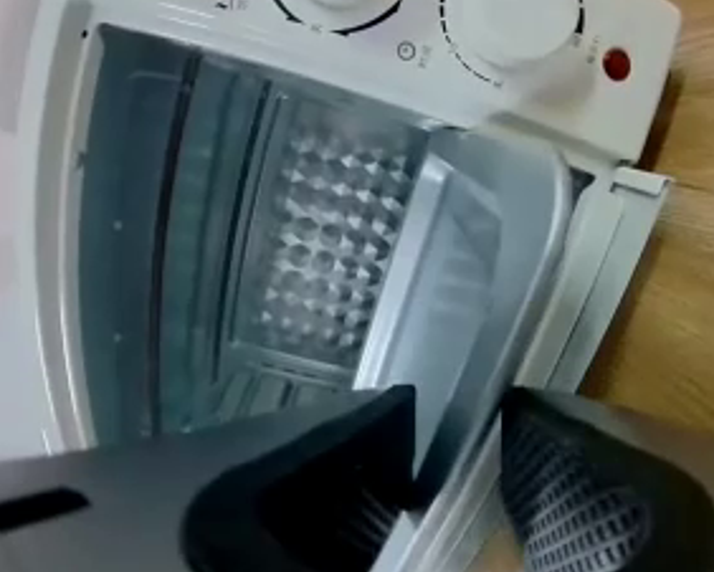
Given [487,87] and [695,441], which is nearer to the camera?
[695,441]

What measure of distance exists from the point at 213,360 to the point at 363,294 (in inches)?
6.88

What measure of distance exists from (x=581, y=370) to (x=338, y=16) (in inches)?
6.01

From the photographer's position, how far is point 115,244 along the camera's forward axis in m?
0.192

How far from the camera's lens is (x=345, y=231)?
0.403 metres

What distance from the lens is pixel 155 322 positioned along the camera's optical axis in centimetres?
24.7

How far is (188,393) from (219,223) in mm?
168

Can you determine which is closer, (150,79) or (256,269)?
(150,79)

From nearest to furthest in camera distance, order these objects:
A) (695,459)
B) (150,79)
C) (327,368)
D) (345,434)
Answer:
(695,459) < (345,434) < (150,79) < (327,368)

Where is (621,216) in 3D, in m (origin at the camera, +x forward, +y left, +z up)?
(0.114, -0.094, 0.022)

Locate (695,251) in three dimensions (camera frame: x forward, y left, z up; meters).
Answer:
(0.104, -0.121, 0.007)

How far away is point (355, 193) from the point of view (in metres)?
0.386

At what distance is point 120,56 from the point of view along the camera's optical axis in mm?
138

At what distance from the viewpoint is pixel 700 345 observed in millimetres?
97

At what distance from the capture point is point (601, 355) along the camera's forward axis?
14.9cm

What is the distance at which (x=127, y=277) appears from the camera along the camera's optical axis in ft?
0.695

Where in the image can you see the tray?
[477,244]

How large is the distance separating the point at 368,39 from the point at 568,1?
0.221 ft
